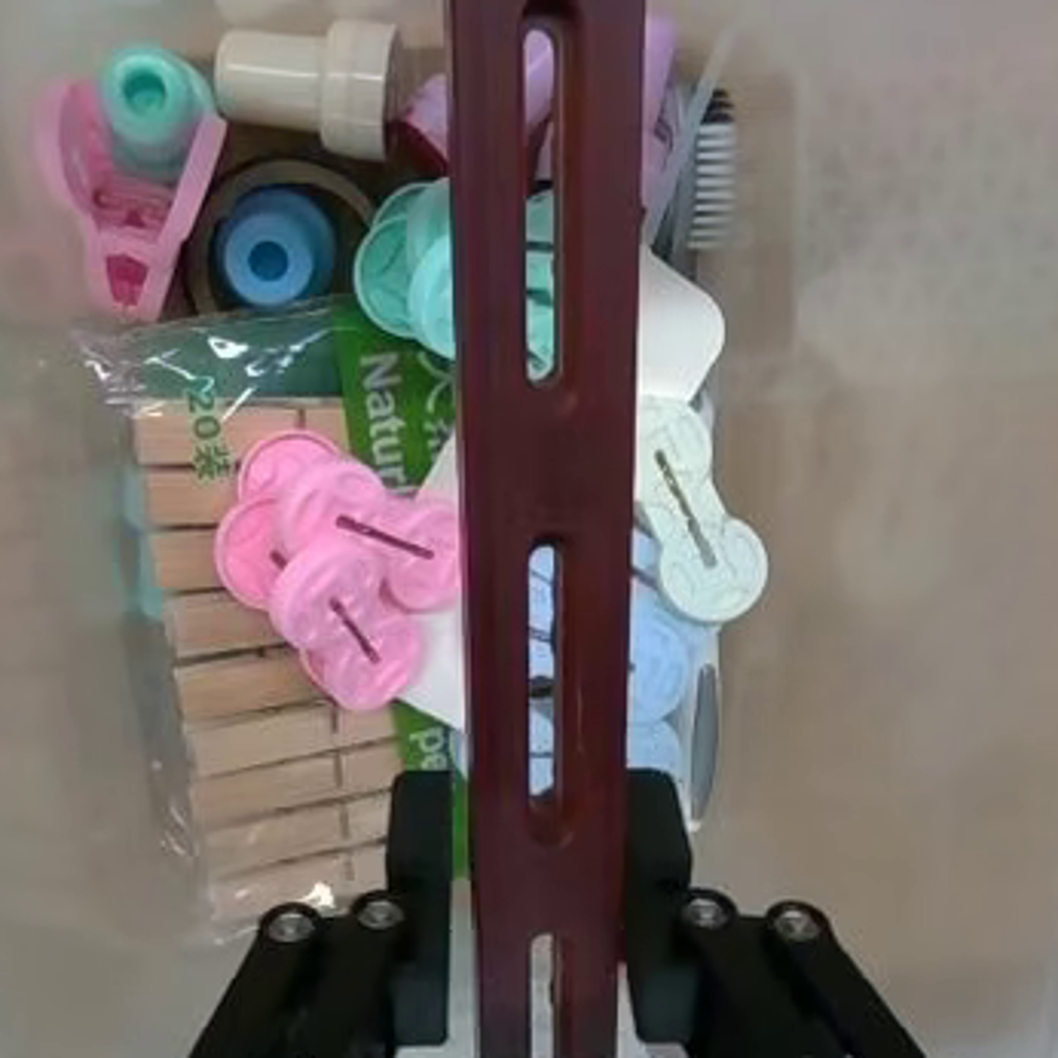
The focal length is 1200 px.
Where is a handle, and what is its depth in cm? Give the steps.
Pixel: (545, 411)
Edge pixels: (463, 507), (631, 507)
Span in pixels = 631 - 463 = 168 px
Real span: about 2.0 cm
Distance = focal length * real span / span in pixels = 1200 * 2.0 / 168 = 14.3 cm
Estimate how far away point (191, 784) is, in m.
0.293
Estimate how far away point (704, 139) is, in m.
0.268
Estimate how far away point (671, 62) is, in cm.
26.0
